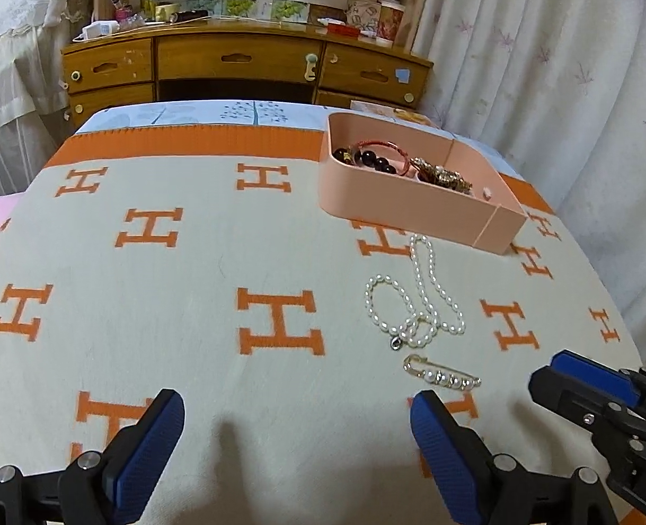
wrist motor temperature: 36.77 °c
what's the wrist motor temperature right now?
the wrist motor is at 36.77 °c.
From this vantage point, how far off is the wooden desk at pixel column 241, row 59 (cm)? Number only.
81.4
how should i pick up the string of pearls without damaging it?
lift gently, don't tug or snag it
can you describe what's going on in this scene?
two black grippers with blue pads reach over a surface covered in pale fabric with an orange h pattern. some jewelry is laid out on it, with more in an open pink container. behind it there's a wooden desk with drawers and a light curtain on the right.
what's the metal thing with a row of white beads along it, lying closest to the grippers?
it's a safety-pin style brooch decorated with pearl-like beads.
